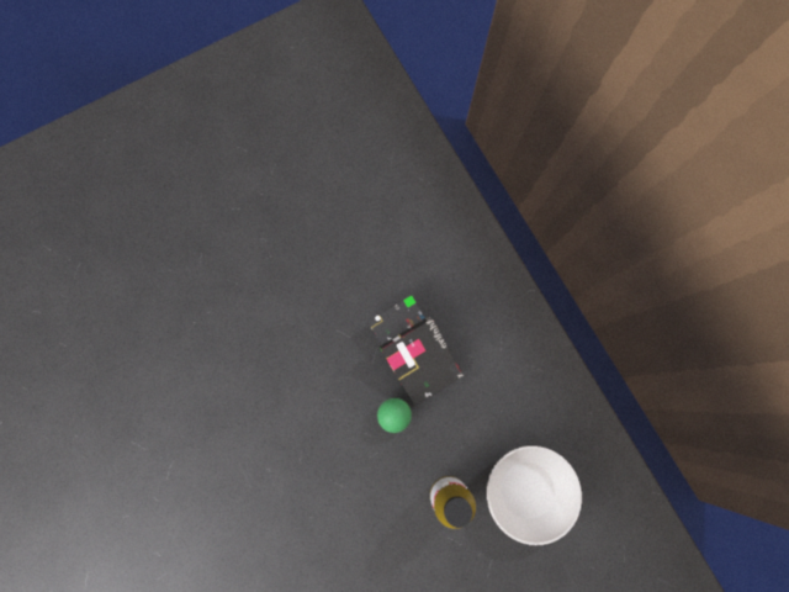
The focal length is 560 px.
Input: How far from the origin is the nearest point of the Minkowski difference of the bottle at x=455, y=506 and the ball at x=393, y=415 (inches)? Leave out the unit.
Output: 3.0
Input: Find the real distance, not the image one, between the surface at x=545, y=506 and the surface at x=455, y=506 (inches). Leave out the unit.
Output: 6.6
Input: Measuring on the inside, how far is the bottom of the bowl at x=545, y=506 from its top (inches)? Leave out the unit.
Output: 1.3
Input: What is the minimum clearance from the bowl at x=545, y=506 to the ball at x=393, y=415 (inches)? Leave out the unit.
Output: 4.5
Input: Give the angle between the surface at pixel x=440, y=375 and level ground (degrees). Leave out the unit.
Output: 26
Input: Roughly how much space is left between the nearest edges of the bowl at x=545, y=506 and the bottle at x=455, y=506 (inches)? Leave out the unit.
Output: 0.8
